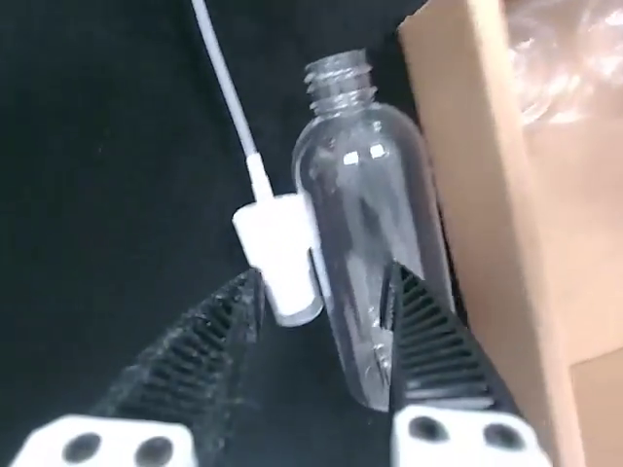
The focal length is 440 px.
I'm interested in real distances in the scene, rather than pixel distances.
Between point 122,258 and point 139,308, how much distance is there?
0.019 metres

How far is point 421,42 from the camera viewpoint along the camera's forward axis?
13.1 cm

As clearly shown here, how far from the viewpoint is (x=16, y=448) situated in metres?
0.163

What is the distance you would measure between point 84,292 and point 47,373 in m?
0.034

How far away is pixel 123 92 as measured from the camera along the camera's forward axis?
140mm

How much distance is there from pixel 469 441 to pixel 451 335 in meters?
0.030

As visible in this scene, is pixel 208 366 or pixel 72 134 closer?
pixel 208 366

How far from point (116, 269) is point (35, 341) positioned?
0.039 metres

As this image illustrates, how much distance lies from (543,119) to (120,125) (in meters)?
0.146

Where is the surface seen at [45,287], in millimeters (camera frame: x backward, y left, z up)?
(-151, 89, -20)

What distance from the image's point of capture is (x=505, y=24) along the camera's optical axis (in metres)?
0.149

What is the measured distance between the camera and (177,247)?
15.3cm

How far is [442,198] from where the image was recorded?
0.155 m

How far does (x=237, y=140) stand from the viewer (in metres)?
0.147

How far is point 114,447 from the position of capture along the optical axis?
2.88 inches

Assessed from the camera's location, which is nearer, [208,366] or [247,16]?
[208,366]

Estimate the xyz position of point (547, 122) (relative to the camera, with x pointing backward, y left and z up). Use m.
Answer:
(-0.160, -0.087, 0.039)

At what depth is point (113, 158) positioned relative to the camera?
14.4cm

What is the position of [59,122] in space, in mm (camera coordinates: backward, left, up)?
(-140, 77, 34)

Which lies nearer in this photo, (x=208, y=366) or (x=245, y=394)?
(x=208, y=366)
